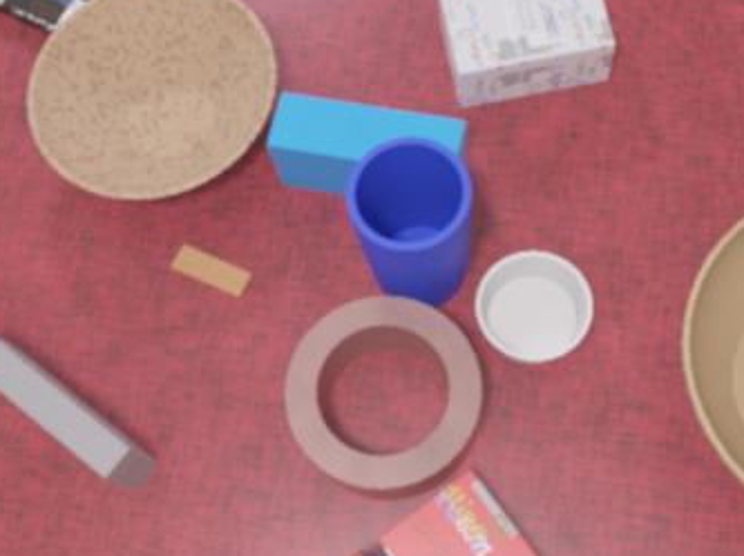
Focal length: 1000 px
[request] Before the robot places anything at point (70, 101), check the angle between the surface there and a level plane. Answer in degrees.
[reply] 41
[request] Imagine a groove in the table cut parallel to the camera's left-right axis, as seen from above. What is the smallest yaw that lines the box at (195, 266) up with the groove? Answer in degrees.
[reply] 26
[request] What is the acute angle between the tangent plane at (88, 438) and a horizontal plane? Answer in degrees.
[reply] 0
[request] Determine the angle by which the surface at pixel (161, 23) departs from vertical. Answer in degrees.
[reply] 49
